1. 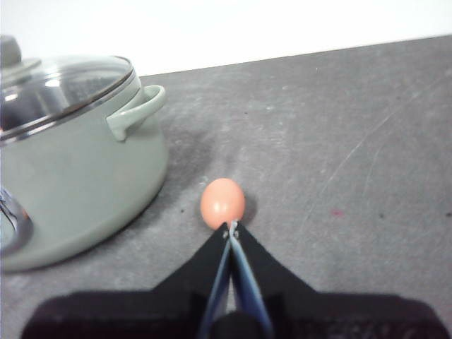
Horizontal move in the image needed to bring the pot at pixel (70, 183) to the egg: right.
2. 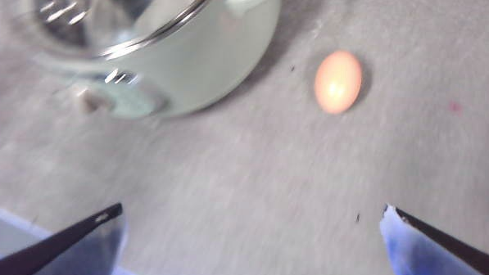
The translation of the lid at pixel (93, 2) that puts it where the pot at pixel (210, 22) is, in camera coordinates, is 14.7 centimetres right, 6.5 centimetres down and 13.2 centimetres back.
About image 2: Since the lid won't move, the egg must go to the left in the image to meet it.
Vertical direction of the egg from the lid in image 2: down
